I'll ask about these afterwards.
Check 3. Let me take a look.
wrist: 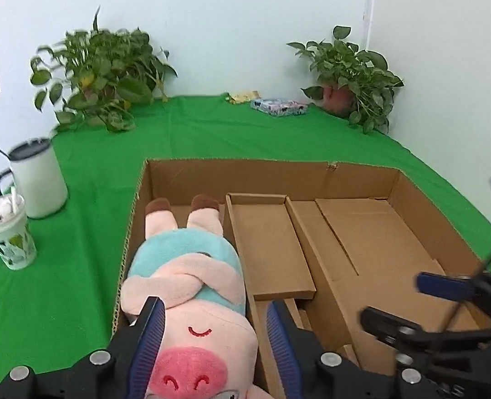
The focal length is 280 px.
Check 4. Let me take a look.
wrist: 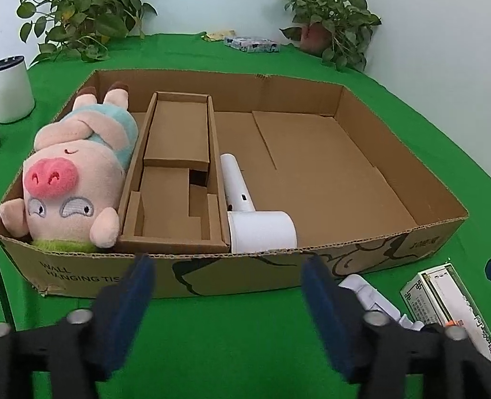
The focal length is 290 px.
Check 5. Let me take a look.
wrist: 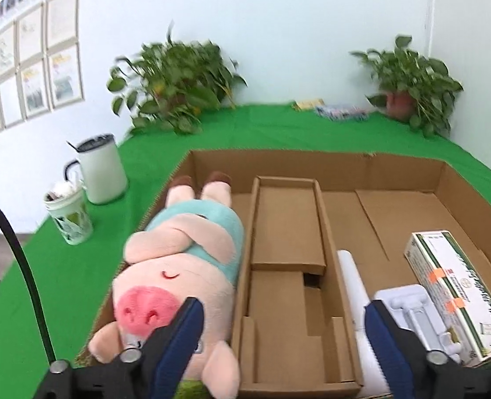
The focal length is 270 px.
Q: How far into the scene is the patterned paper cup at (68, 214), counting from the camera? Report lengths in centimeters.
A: 32.6 centimetres
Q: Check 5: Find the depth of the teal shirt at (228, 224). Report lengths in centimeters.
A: 22.4 centimetres
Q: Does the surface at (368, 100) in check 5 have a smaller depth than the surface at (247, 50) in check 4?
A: no
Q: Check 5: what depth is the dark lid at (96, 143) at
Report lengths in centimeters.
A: 42.4 centimetres
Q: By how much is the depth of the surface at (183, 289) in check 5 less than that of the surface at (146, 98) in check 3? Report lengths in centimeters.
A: 58.5 centimetres
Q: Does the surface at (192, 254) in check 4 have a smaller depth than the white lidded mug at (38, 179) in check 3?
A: yes
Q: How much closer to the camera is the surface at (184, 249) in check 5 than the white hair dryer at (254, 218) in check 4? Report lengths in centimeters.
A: 4.2 centimetres
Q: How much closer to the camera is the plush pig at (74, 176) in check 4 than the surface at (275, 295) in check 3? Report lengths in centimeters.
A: 6.8 centimetres
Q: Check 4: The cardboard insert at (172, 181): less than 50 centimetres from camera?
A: yes
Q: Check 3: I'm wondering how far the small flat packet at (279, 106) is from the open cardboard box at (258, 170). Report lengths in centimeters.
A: 56.8 centimetres
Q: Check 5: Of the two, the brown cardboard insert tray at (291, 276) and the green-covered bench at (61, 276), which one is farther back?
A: the green-covered bench
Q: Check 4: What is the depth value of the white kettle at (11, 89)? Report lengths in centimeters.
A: 33.8 centimetres
